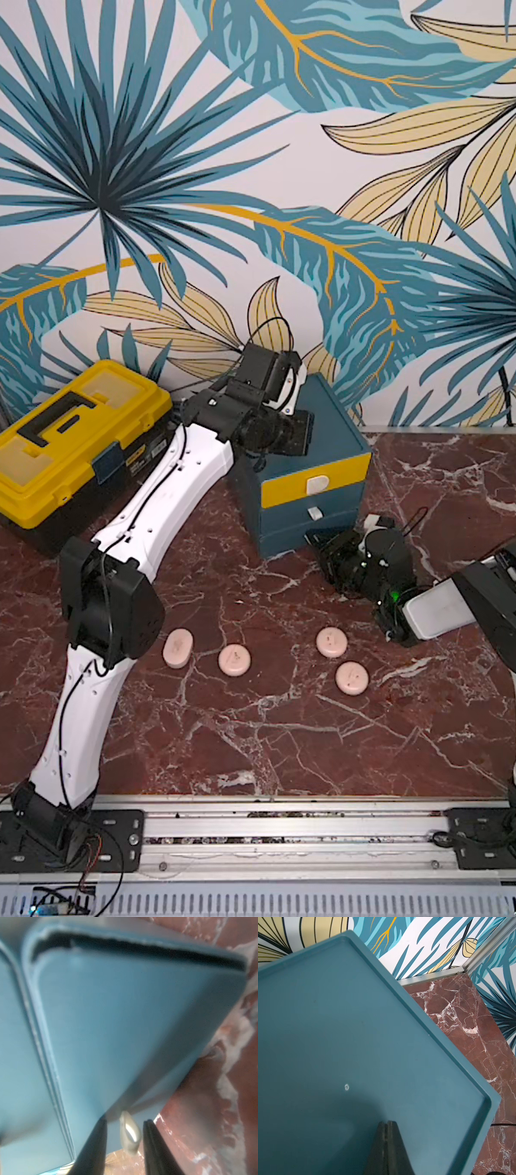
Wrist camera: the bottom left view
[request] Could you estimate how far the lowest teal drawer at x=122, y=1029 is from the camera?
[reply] Roughly 2.1 inches
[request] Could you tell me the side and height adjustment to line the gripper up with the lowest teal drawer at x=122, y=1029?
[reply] 0.0 inches left; 2.7 inches up
